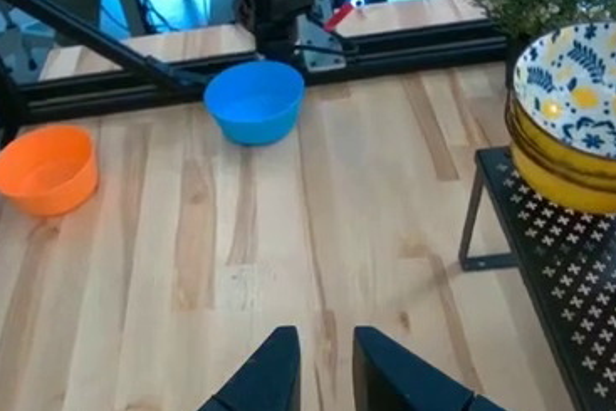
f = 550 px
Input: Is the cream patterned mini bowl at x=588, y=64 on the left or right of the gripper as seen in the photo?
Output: right
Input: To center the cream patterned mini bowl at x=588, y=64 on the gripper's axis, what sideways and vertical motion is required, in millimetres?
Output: 189 millimetres to the right / 54 millimetres up
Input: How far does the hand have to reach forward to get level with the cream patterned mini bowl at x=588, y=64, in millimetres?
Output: 287 millimetres
